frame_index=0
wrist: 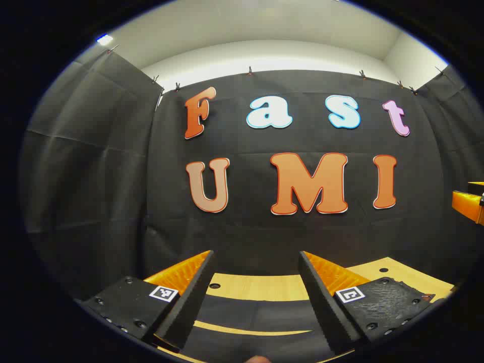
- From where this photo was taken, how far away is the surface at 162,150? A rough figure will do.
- 97 cm
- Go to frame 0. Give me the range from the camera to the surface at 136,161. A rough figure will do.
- 93 cm
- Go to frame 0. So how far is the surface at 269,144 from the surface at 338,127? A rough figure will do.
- 37 cm
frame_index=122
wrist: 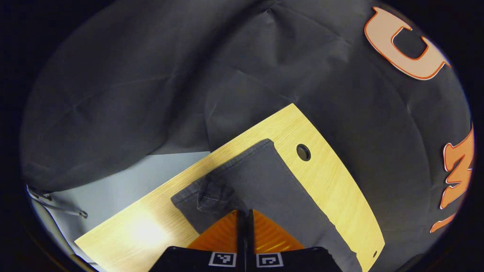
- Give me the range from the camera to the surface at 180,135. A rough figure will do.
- 85 cm
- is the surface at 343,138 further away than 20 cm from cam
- Yes
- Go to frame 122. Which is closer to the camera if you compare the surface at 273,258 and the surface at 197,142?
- The surface at 273,258
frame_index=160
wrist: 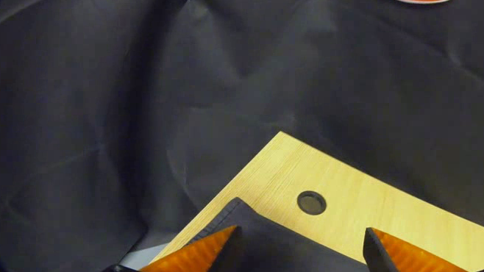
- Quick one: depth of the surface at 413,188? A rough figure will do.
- 40 cm
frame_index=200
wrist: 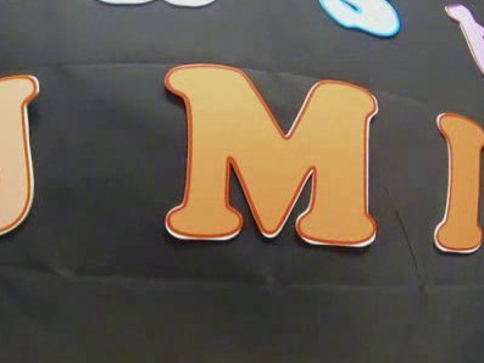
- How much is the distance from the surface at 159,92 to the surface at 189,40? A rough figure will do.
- 13 cm
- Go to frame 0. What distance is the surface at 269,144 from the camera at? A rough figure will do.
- 76 cm
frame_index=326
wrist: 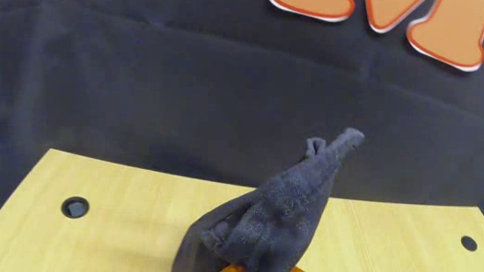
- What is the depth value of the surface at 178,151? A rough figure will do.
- 58 cm
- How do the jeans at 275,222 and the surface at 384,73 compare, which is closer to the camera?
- The jeans at 275,222
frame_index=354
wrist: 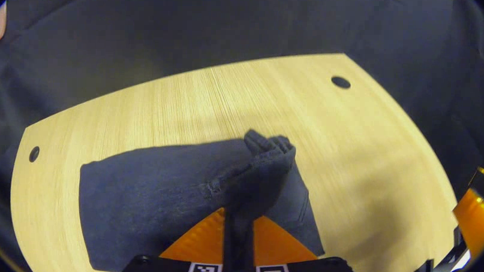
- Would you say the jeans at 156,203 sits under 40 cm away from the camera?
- Yes
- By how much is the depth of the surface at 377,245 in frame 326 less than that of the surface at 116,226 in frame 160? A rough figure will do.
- 19 cm
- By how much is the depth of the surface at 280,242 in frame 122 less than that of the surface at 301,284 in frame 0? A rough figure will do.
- 51 cm
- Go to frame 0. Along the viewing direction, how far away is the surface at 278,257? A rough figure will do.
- 71 cm
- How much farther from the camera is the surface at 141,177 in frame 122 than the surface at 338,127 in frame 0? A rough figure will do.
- 14 cm
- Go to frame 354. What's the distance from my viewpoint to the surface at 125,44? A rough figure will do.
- 32 cm
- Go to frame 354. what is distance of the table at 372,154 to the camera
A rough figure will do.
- 30 cm
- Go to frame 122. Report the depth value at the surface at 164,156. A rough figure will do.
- 92 cm
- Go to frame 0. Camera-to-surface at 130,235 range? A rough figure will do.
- 78 cm
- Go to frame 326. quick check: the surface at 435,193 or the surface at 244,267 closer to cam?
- The surface at 244,267
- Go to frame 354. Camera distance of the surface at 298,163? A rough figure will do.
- 30 cm
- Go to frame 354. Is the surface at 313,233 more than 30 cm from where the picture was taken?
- No
